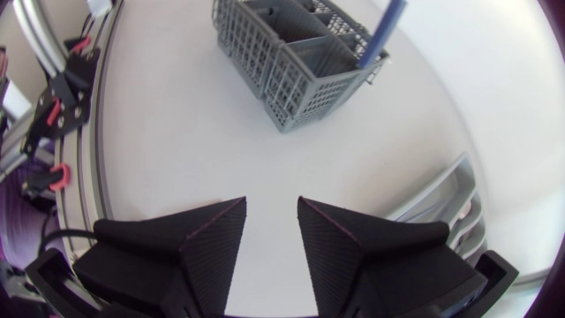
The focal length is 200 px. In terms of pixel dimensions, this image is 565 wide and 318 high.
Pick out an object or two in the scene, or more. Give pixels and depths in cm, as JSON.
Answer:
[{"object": "basket", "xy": [296, 87], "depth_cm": 18.9}]

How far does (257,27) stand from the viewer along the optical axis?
0.19 meters

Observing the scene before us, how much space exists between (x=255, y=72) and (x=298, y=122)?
8.5 cm

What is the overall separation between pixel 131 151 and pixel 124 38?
271 mm

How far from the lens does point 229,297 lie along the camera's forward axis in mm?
181

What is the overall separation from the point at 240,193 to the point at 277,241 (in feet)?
0.24

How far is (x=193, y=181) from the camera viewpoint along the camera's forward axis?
22.4 centimetres

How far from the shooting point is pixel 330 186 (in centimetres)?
25.7

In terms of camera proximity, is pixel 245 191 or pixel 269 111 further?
pixel 269 111

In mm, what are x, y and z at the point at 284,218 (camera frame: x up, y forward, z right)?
(-83, 230, 12)

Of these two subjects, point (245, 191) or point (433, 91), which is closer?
point (245, 191)

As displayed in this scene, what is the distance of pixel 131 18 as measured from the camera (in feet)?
1.00

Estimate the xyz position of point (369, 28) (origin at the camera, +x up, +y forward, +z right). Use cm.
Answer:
(35.3, 46.5, 27.9)

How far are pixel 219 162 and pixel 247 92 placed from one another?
0.11 m

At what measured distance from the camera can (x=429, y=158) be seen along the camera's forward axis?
32.6 cm

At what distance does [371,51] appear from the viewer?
0.16m

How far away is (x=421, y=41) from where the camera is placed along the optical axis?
0.50 m

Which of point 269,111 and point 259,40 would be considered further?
point 269,111
